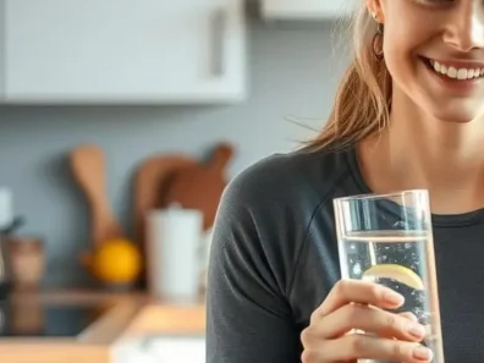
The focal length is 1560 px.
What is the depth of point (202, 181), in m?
3.861
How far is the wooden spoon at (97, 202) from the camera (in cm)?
385.9
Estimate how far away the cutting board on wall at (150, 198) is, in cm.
388.1
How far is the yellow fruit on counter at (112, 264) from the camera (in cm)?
377.1
